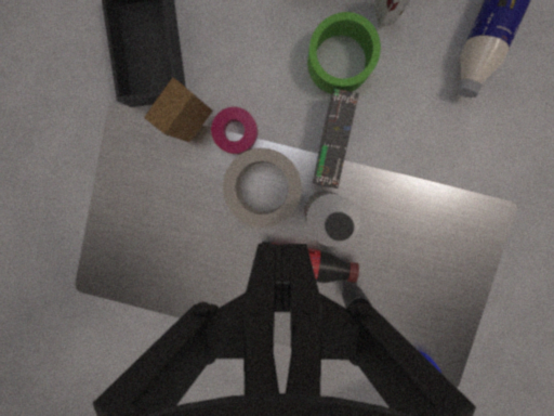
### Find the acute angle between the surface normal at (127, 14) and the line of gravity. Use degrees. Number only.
0

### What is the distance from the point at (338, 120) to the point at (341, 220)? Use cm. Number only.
16.3

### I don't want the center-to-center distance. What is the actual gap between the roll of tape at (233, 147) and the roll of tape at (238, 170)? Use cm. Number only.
0.6

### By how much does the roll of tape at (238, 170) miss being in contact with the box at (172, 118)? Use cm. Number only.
7.8

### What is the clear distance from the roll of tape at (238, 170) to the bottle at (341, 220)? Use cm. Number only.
1.2

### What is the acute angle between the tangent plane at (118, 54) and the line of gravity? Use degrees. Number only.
1

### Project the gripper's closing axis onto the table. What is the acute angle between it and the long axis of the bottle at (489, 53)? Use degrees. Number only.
68

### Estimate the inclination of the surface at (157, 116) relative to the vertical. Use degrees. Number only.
90

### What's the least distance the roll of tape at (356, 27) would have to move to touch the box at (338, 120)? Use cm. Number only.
0.7

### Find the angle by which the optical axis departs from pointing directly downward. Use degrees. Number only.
6

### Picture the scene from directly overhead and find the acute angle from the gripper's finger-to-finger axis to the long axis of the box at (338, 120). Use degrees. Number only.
79

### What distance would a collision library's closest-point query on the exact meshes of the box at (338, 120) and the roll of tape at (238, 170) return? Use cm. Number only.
1.8

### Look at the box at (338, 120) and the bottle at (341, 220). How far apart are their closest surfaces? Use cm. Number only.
0.6

